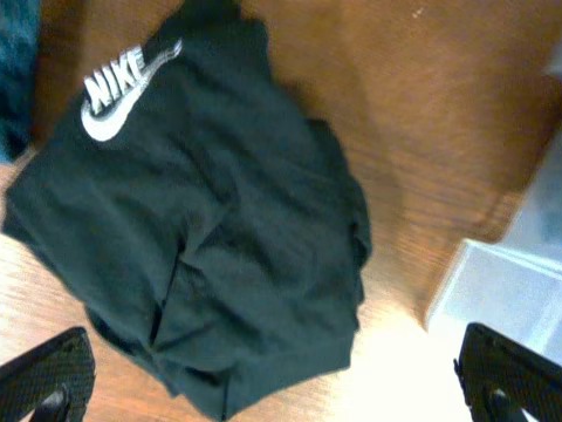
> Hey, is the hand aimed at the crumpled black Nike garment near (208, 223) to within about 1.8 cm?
no
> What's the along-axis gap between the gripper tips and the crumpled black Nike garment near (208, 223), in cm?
8.2 cm
